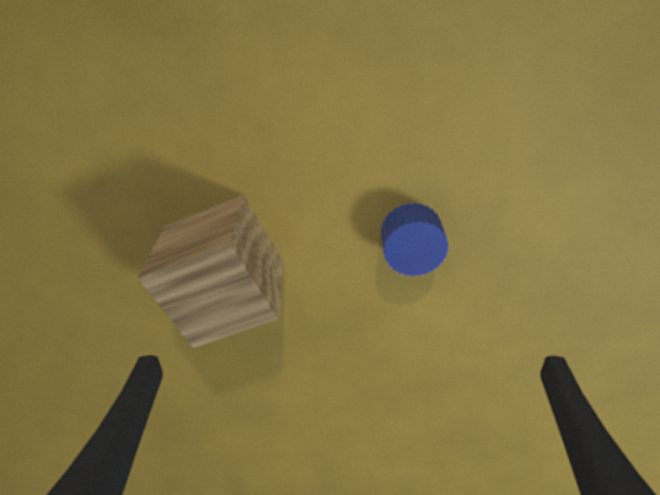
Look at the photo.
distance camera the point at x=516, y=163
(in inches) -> 9.2 inches
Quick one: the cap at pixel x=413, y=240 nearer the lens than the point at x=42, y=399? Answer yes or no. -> yes
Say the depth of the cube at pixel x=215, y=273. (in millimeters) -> 215 millimeters
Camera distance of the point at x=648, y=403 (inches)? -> 12.6 inches
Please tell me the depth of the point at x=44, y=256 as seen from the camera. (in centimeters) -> 26.2 centimeters
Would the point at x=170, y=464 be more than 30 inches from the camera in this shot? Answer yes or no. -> no
